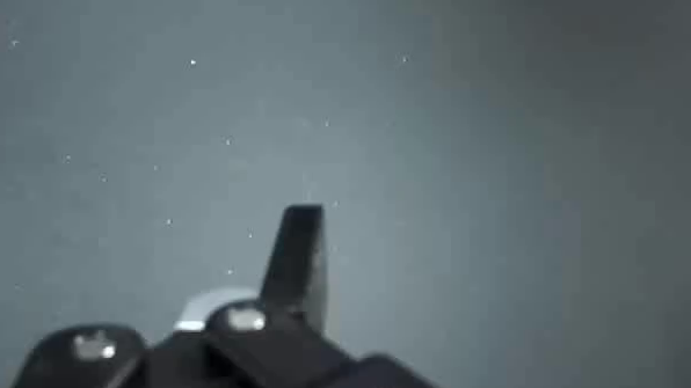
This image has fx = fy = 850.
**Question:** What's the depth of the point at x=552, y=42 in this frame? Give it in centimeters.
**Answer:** 57.1 centimeters

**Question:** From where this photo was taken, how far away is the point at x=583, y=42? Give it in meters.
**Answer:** 0.569 meters

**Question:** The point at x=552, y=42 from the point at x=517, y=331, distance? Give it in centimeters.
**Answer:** 21.2 centimeters

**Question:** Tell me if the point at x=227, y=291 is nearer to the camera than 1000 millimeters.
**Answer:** Yep

